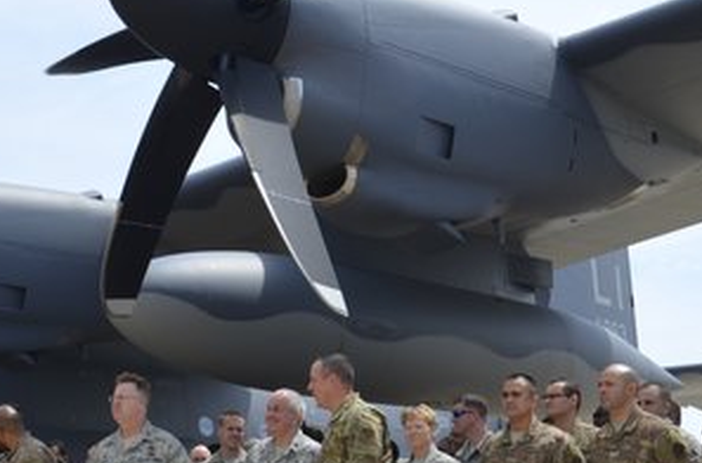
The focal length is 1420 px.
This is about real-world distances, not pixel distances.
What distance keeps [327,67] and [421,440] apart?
2.73m

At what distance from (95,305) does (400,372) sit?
326 centimetres

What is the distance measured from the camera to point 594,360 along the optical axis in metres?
11.3

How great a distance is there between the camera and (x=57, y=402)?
1302cm

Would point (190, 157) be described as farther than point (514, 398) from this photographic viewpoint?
Yes

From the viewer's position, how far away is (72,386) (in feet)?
43.1

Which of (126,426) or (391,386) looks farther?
(391,386)

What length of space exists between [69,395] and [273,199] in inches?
220

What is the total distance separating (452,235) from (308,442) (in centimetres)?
332

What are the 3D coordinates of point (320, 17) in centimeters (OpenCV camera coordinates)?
(-19, -132, 876)

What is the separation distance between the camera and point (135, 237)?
978 cm

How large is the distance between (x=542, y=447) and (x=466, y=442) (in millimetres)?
1265

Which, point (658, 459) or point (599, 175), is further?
point (599, 175)

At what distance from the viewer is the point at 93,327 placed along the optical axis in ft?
40.6

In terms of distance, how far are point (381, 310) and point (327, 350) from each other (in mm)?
491

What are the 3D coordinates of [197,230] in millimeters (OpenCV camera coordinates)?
(-1400, -11, 12873)

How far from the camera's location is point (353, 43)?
8.82 m

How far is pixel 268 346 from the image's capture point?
401 inches

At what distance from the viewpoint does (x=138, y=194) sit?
32.0 ft

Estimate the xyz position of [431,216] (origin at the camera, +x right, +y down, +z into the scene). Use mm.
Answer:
(516, -99, 9267)

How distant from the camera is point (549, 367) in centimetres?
1093
